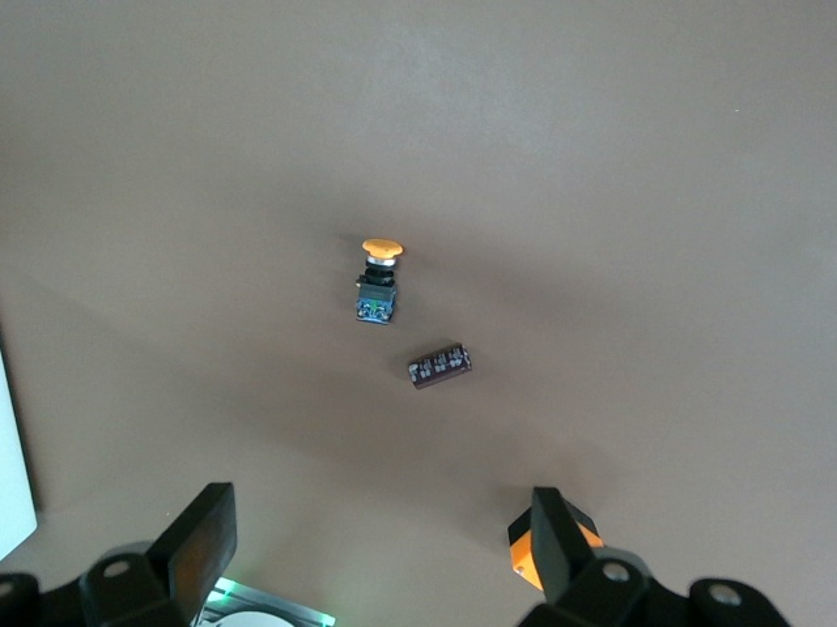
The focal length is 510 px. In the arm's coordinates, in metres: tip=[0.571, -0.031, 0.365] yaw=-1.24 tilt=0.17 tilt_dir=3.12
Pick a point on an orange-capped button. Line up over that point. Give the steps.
Orange-capped button: at (379, 278)
Going straight down, the gripper lands at: (428, 276)
Offset right in the image ≈ -0.047 m
Offset up in the image ≈ 0.002 m
Image right, in the arm's axes = (cos(yaw), sin(yaw)) = (cos(-1.24), sin(-1.24)) = (0.325, -0.946)
Image up, in the arm's axes = (-sin(yaw), cos(yaw)) = (0.946, 0.325)
Move = offset right × image right + offset up × image up = -0.047 × (0.325, -0.946) + 0.002 × (0.946, 0.325) = (-0.013, 0.045) m
Goal = tip + move = (0.571, -0.031) + (-0.013, 0.045) = (0.558, 0.014) m
Distance to move = √((-0.013)² + 0.045²) = 0.047 m
Lined up before the move (within 0.02 m)? 0.047 ≥ 0.02, so no
